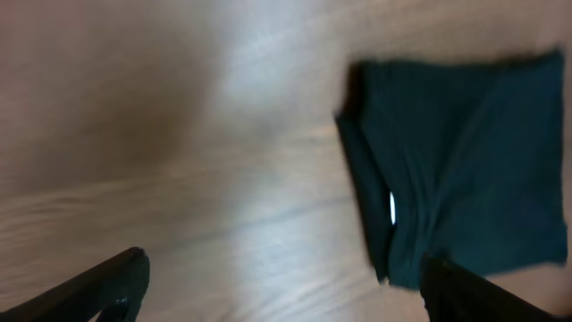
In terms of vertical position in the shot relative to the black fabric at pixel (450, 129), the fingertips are further down.
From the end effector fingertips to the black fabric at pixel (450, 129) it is 23.7 centimeters.
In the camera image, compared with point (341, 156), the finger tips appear lower.
